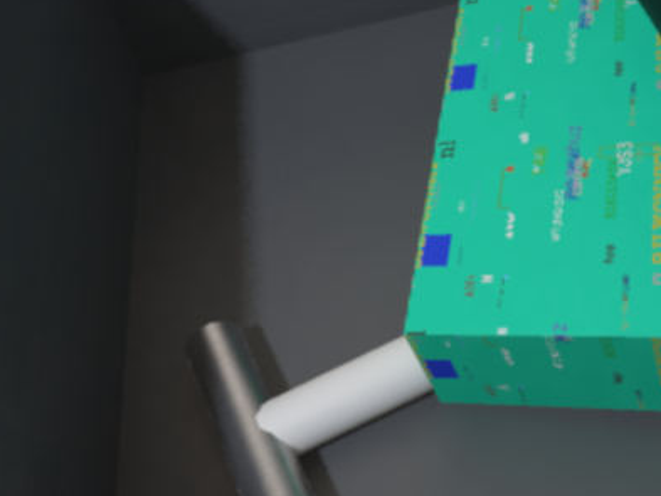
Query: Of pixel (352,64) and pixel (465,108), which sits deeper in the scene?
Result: pixel (352,64)
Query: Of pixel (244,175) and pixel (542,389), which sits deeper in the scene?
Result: pixel (244,175)
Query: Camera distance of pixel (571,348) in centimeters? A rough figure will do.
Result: Pixel (571,348) sits about 38 cm away.
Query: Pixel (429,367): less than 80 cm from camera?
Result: Yes.
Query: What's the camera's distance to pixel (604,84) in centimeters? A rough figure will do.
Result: Estimated at 43 cm.
